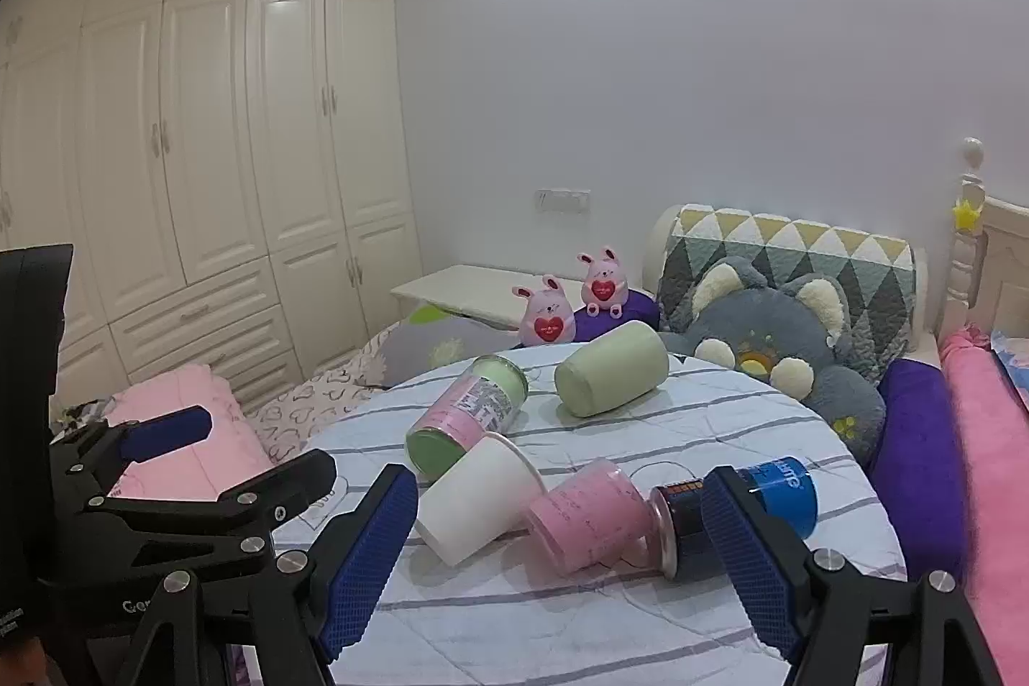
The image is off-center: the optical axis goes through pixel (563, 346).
(1) Give the 3D coordinates of the grey plush toy relative to the camera origin, in cm, with the axis convention x right, y forward, z up.
Solution: (47.7, 83.1, 4.3)
